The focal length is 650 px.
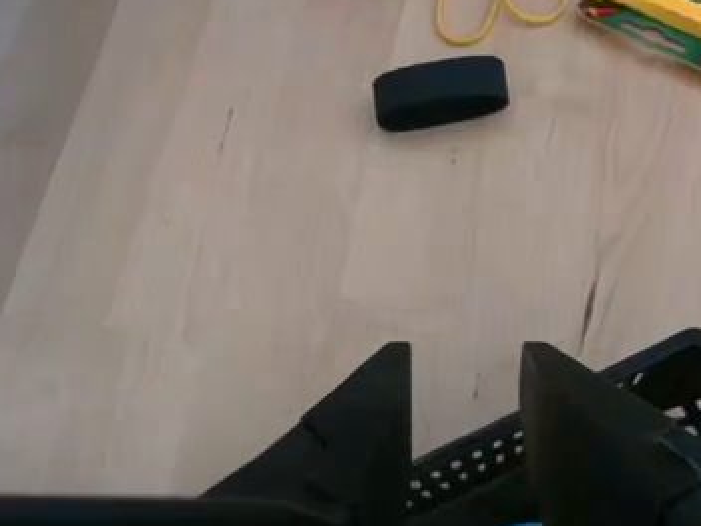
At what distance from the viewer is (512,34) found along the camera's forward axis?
28.1 cm

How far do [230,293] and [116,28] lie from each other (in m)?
0.150

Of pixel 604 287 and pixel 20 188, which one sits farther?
pixel 20 188

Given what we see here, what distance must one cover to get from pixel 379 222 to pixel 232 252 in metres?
0.063

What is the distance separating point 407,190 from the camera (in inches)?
10.55

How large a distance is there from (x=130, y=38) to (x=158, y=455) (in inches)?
7.62

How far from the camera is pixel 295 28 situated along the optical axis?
302mm

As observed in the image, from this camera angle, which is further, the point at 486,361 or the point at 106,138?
the point at 106,138

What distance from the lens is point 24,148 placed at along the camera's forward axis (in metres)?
0.307

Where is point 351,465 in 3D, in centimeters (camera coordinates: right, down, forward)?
(0.0, 2.0, 6.5)

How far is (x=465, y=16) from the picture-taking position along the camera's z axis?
0.288 meters

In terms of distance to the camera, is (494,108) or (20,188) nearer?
(494,108)

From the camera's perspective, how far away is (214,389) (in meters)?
0.258

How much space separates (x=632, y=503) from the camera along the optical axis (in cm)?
6.2

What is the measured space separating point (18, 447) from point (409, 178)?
0.189 metres

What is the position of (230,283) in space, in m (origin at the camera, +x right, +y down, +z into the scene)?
(-0.049, 0.009, 0.270)

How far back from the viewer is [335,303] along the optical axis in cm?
25.9
